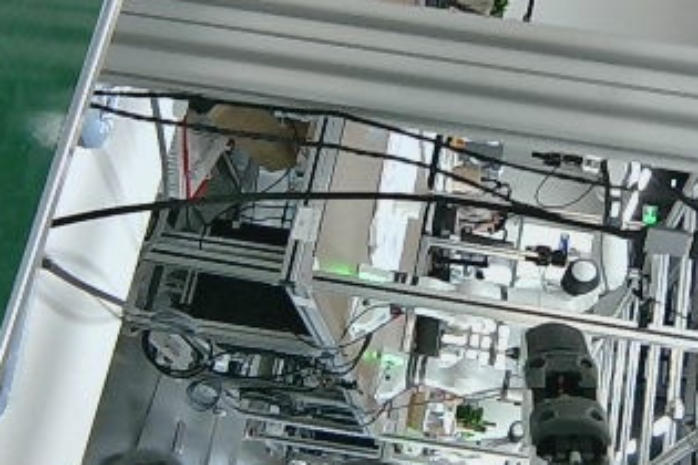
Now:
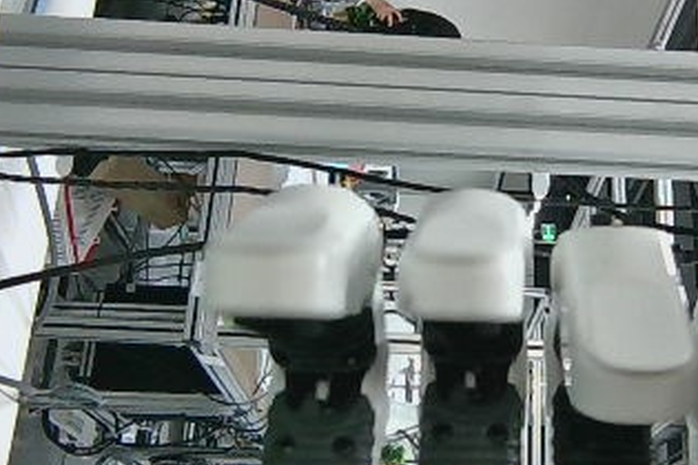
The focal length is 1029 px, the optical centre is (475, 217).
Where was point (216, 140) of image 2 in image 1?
[325, 102]
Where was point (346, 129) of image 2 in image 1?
[440, 102]
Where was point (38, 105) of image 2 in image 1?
[165, 52]
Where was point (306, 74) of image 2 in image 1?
[408, 46]
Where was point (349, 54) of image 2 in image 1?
[449, 31]
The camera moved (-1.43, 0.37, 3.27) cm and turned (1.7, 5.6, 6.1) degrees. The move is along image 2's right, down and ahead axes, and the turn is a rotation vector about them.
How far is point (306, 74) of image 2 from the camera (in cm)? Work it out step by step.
Same point in image 1: (408, 46)
Lens distortion: small
Without the rotation = (408, 46) rotated by (-1.7, -5.6, -6.1) degrees = (290, 89)
Disparity in x = 290 - 306 = -16 px
Pixels from centre = 290 - 475 = -185 px
Depth = (focal length × move right - pixels from centre × move ahead) / disparity = (1029 × (-1.43) - (-185) × 3.27) / (-16) = (-1471.47 - (-604.95)) / (-16) = -866.52 / (-16) = 54.2 cm
